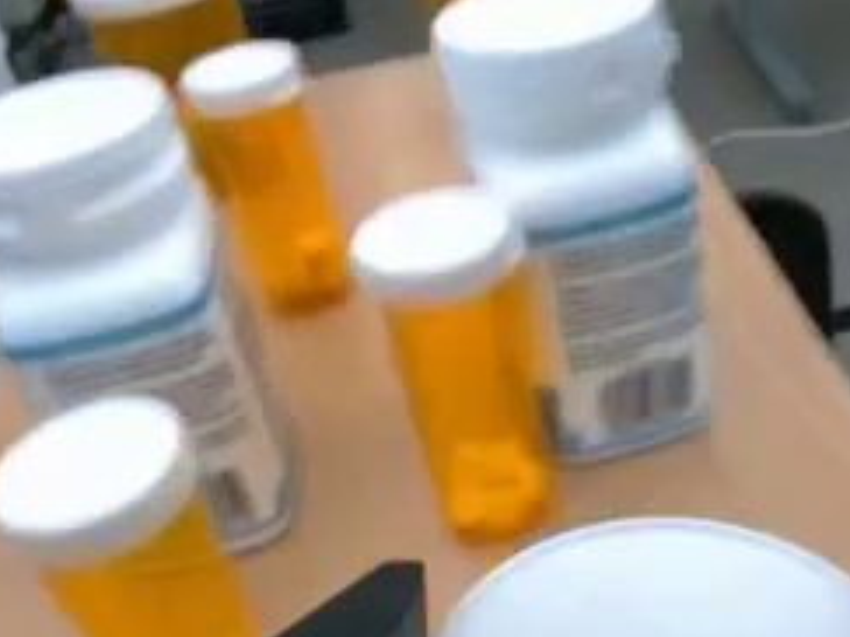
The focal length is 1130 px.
In a mirror-image copy of this photo, is the bottle at <554, 47> to the left or right of the white cap at <96, 474>?
1) right
2) left
Answer: 2
After flipping this image so left swaps with right, is the bottle at <554, 47> on the left or right?
1) right
2) left
Answer: 2
